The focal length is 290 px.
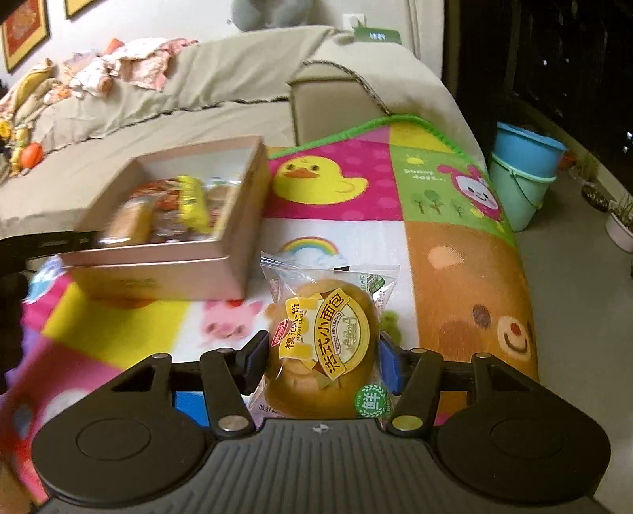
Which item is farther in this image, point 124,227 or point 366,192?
point 366,192

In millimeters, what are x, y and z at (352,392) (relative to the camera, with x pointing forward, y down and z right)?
(109, 49, 13)

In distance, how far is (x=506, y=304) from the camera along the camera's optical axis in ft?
0.764

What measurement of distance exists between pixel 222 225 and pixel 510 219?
1239 mm

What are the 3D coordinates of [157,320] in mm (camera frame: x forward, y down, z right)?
(239, 49, -150)

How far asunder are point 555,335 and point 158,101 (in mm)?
1778

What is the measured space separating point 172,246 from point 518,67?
3.548 m

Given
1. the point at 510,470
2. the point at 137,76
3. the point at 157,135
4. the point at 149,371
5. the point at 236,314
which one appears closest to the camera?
the point at 510,470

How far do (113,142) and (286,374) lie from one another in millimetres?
1177

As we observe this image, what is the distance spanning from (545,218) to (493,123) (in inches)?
26.46

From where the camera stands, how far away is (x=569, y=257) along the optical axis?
989mm

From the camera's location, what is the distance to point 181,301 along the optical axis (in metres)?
0.252

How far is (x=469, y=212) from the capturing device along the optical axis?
1.062 feet

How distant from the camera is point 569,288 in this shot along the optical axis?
2.896 feet

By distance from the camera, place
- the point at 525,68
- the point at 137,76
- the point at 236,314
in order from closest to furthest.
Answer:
the point at 236,314 < the point at 137,76 < the point at 525,68

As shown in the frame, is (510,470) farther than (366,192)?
No

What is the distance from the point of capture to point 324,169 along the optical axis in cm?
40.0

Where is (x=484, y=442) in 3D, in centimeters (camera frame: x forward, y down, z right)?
(4.5, 3.5, 3.3)

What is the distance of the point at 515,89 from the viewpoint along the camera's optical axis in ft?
7.489

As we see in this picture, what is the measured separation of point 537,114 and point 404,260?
315.3cm

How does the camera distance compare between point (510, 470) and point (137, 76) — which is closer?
point (510, 470)

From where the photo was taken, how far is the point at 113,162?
2.309 ft

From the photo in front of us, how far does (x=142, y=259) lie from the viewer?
0.700 ft
